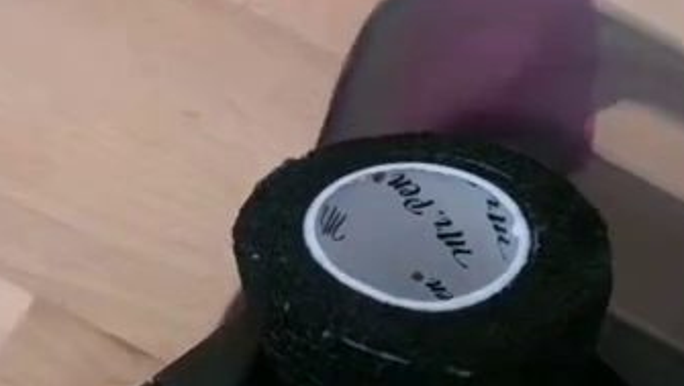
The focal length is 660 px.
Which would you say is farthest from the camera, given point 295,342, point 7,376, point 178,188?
point 178,188

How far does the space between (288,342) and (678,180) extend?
0.16 metres

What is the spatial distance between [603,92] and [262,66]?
4.00 inches

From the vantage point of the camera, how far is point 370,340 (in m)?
0.07

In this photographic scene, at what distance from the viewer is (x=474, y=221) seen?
9.4cm

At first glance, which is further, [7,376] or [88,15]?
[88,15]

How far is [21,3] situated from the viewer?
0.18 meters

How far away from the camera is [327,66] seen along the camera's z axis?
189 mm

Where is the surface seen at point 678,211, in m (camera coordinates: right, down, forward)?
(0.097, 0.005, 0.188)

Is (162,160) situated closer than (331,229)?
No

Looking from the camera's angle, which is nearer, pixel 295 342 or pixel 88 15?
pixel 295 342

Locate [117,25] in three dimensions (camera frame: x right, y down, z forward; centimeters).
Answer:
(-6.1, -4.6, 18.3)

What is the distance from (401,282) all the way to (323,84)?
0.320 feet

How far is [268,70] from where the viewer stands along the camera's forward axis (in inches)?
7.31

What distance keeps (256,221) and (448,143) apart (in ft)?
0.11

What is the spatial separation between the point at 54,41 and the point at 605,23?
162mm

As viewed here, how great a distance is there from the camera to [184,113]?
0.18 m

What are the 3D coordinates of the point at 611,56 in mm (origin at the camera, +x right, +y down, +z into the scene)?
(83, -42, 203)

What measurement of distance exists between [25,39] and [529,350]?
161mm

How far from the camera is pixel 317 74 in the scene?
0.19 meters

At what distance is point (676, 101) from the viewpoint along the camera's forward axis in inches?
7.92

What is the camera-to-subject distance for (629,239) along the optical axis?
0.594ft

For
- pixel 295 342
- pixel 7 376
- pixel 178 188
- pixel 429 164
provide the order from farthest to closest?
pixel 178 188, pixel 7 376, pixel 429 164, pixel 295 342
